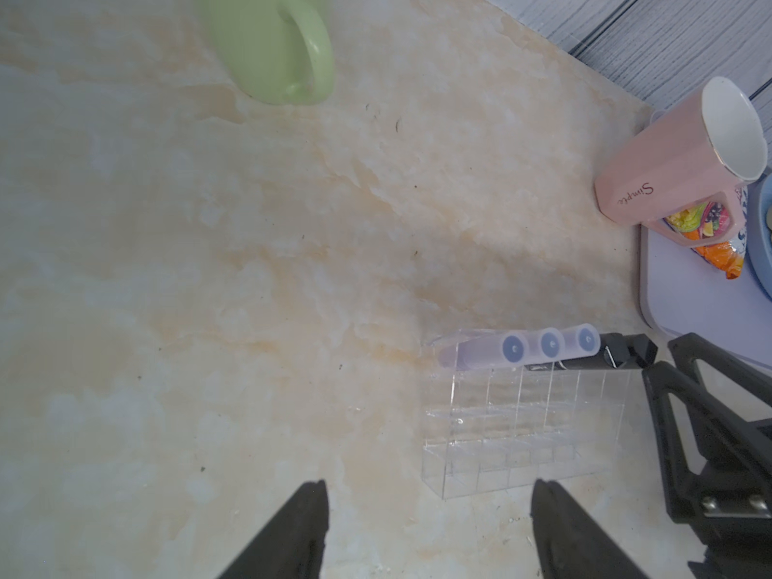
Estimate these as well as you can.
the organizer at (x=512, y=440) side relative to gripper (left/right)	right
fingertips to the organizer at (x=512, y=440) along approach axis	12.6cm
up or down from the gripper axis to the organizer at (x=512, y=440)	down
